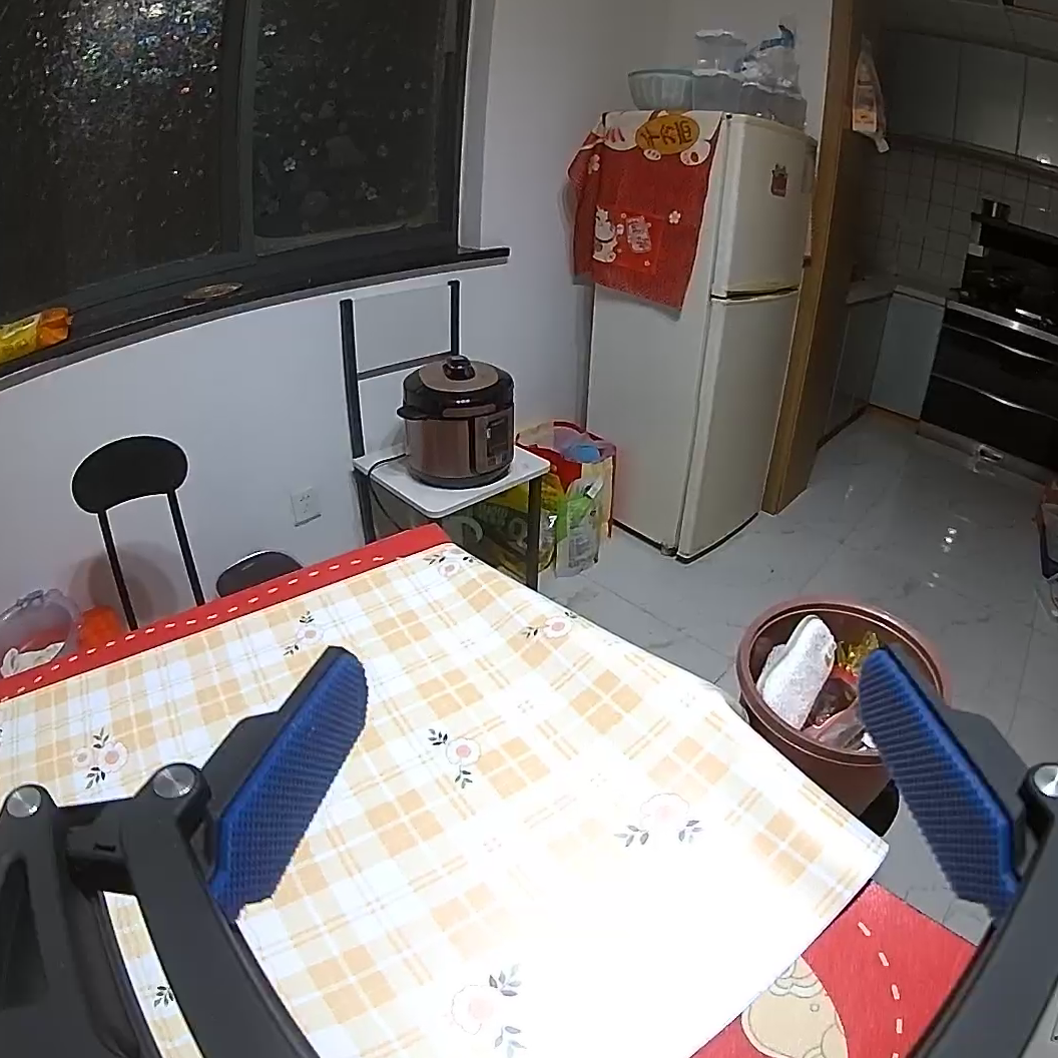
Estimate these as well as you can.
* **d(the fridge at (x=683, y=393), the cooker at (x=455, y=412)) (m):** 0.70
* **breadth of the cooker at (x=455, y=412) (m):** 0.26
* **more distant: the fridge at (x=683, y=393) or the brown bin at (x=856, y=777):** fridge
